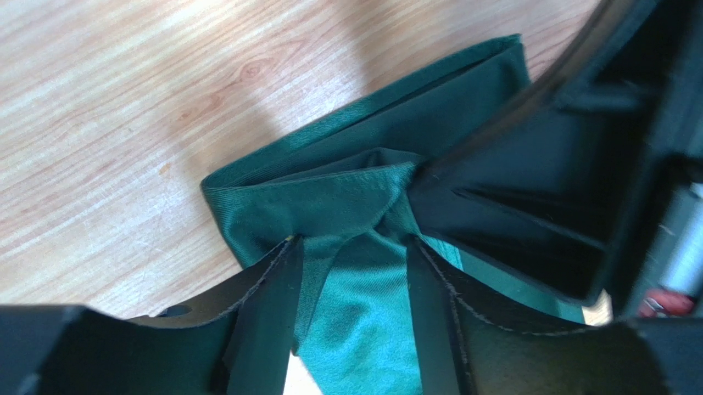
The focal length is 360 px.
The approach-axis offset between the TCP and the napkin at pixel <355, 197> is 1 centimetre.
